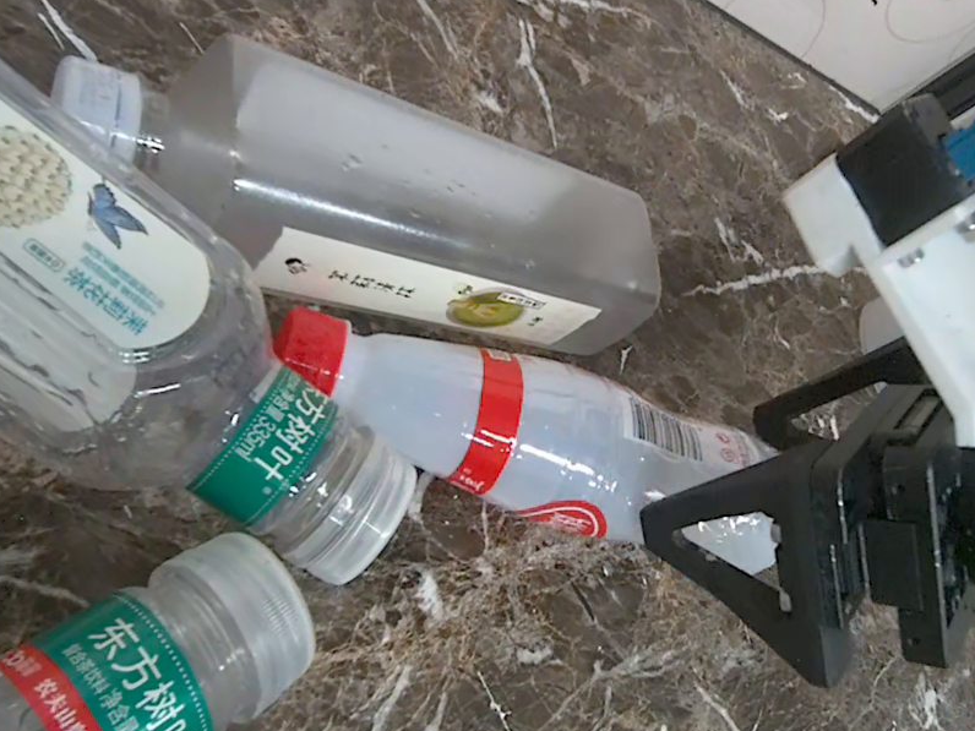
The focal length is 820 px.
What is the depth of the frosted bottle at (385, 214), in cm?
25.6
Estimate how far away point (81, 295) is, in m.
0.179
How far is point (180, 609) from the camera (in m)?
0.183
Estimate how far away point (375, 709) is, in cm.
25.3
